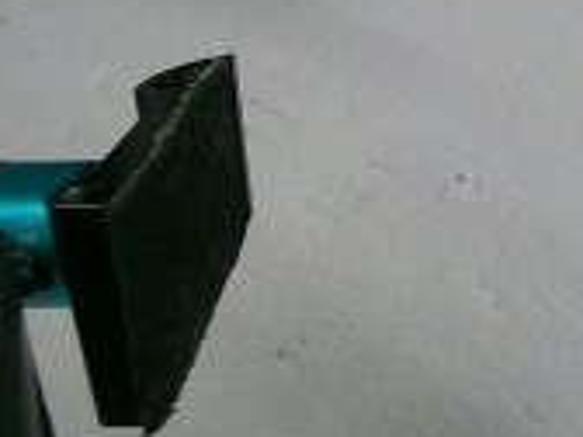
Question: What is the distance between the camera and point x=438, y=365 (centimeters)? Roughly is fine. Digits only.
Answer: 16

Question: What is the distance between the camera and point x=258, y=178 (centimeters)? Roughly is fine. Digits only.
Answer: 19

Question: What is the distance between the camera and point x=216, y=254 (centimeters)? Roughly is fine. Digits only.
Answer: 10

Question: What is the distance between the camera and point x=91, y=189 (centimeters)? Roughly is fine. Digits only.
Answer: 8

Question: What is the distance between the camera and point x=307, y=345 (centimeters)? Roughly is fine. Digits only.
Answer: 17

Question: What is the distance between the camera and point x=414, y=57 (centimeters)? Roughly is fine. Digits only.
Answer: 22

